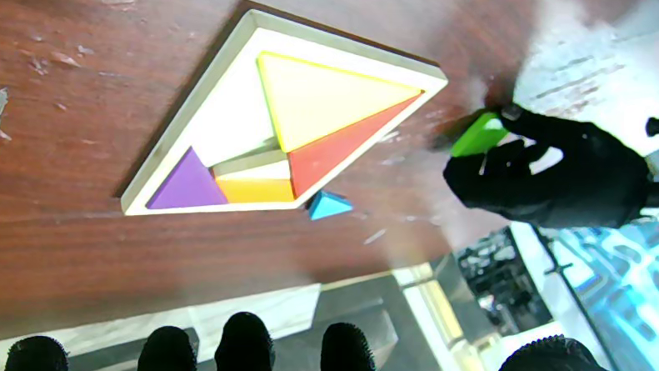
Question: Between the spot at pixel <292, 268> and the spot at pixel <650, 332>, how much farther out is the latter?
A) 35.4 centimeters B) 231.0 centimeters C) 123.6 centimeters D) 66.2 centimeters
Answer: C)

Question: Could you check if the spot at pixel <613, 112> is closer to the camera than 140 centimeters?
A) Yes B) No
Answer: A)

Question: What's the camera's distance to the spot at pixel <85, 160>?
A) 13.8 centimeters B) 23.6 centimeters C) 8.0 centimeters
Answer: B)

